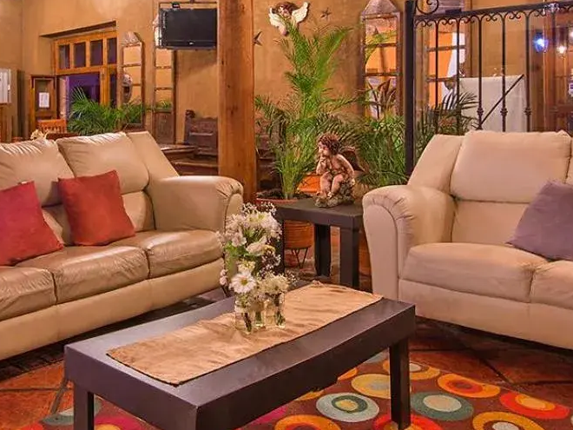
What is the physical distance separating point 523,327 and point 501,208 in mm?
763

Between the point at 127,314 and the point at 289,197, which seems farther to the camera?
the point at 289,197

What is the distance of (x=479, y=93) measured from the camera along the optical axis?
4801mm

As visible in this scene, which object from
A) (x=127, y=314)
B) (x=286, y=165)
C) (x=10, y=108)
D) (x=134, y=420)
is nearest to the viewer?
(x=134, y=420)

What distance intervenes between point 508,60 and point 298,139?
260 centimetres

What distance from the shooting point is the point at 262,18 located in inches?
318

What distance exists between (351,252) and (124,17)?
6698 mm

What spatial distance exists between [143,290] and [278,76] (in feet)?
16.3

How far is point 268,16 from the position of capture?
799 cm

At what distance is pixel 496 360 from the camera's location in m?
3.44

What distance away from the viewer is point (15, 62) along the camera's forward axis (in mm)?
11040

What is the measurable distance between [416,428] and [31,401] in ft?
4.80

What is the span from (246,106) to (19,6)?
8.40 meters

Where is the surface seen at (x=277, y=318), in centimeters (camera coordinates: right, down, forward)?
(-4, 33, 234)

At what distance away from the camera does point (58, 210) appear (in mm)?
3649

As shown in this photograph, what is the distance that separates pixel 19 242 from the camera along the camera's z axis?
10.2 ft

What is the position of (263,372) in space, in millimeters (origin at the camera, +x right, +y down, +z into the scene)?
(-75, 418, 1964)

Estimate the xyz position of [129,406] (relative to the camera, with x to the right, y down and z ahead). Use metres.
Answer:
(-0.43, 0.51, 1.89)

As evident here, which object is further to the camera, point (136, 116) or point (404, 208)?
point (136, 116)

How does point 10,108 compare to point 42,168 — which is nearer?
point 42,168

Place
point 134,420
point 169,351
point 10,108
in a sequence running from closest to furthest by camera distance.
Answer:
1. point 169,351
2. point 134,420
3. point 10,108

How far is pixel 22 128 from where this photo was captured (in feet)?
37.9

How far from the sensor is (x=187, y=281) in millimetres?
3738
